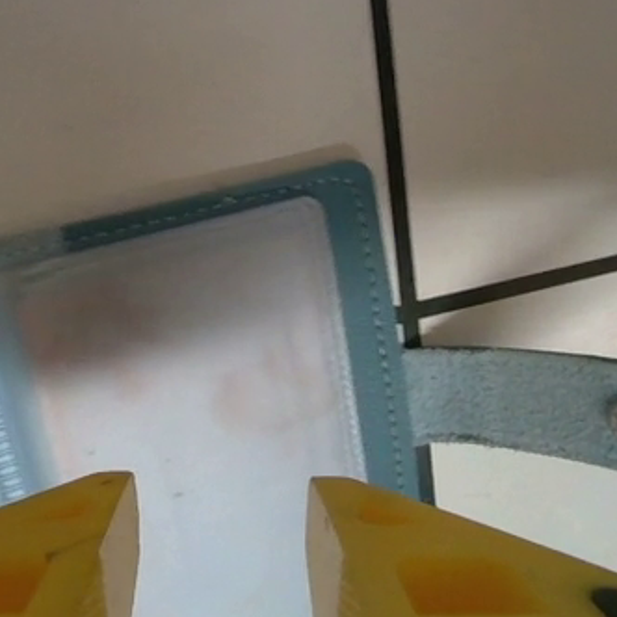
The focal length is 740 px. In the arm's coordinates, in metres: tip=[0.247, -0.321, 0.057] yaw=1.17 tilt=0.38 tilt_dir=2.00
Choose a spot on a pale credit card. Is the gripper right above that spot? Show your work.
Pale credit card: pixel (197, 350)
Spot straight below the gripper: (154, 378)
Offset right in the image: about 0.009 m
Offset up in the image: about 0.005 m
Image right, in the arm's axes = (cos(yaw), sin(yaw)) = (cos(1.17), sin(1.17)) = (0.390, 0.921)
Image up, in the arm's axes = (-sin(yaw), cos(yaw)) = (-0.921, 0.390)
Move = offset right * image right + offset up * image up = 0.009 * (0.390, 0.921) + 0.005 * (-0.921, 0.390) = (-0.001, 0.010) m
New position = tip + move = (0.247, -0.321) + (-0.001, 0.010) = (0.246, -0.311) m
Distance to move = sqrt((-0.001)^2 + 0.010^2) = 0.010 m
Lined up (within 0.02 m)? 0.010 < 0.02, so yes
